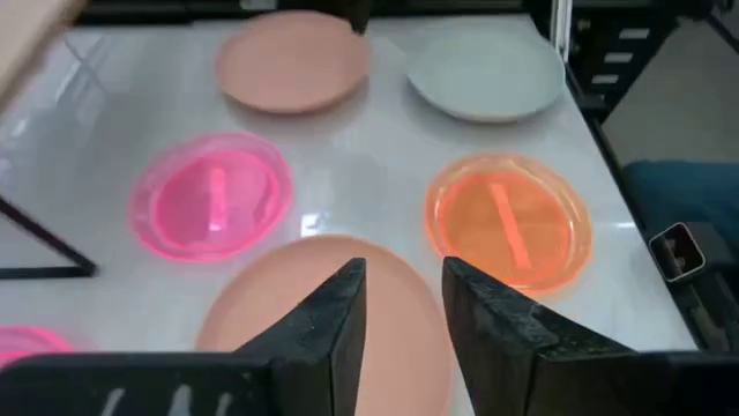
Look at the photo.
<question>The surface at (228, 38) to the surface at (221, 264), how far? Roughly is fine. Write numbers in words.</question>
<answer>thirty-six centimetres</answer>
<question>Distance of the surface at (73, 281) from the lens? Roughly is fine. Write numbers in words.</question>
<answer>thirty-three centimetres</answer>
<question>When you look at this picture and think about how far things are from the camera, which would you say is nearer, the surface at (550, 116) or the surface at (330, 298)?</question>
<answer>the surface at (330, 298)</answer>
